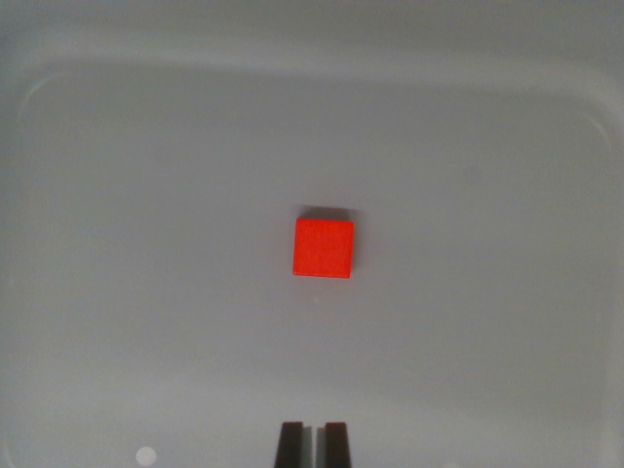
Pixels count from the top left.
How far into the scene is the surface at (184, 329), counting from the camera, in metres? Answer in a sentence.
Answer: Looking through the camera, the surface at (184, 329) is about 0.472 meters away.
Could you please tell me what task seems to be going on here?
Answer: Possibly picking up a block
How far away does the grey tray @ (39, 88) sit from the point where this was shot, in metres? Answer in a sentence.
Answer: The grey tray @ (39, 88) has a depth from the camera of 0.462 meters.
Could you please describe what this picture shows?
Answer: A red block sits near the middle of a plain grey tray, seen from above, with the dark tips of a gripper at the bottom edge.
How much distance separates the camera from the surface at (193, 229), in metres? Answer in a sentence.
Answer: Measured from the camera, the surface at (193, 229) is 0.471 meters away.
